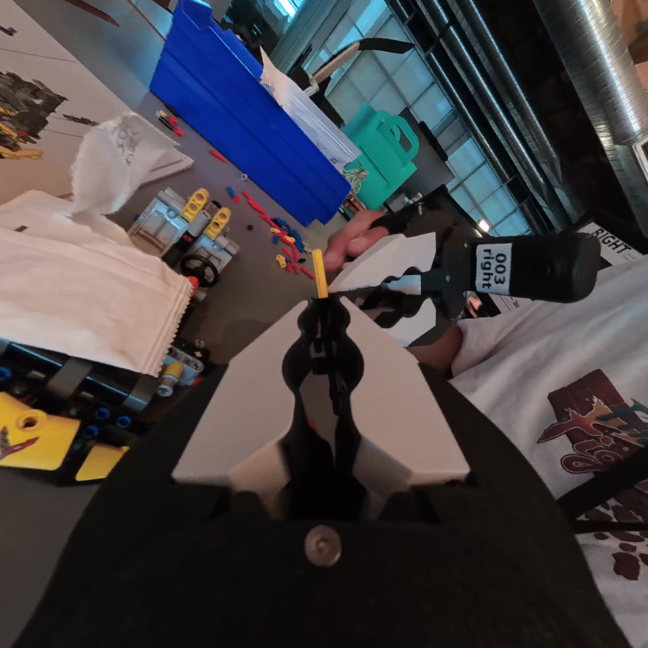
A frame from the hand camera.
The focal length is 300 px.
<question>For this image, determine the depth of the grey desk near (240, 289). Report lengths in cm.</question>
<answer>I'd say 27 cm.</answer>
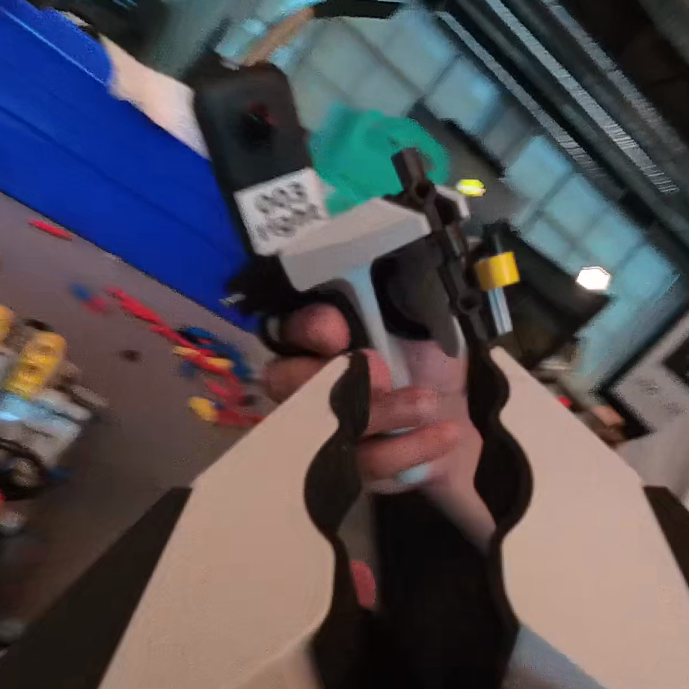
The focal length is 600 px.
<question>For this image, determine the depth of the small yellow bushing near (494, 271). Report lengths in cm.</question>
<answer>I'd say 16 cm.</answer>
